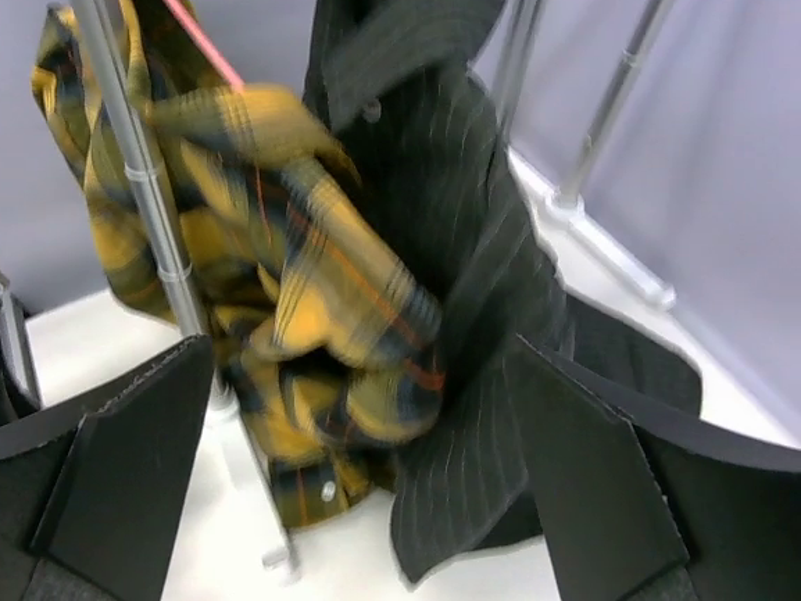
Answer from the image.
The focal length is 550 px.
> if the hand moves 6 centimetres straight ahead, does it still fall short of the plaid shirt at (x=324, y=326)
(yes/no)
yes
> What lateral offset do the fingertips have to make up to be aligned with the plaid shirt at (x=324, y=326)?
17 millimetres to the left
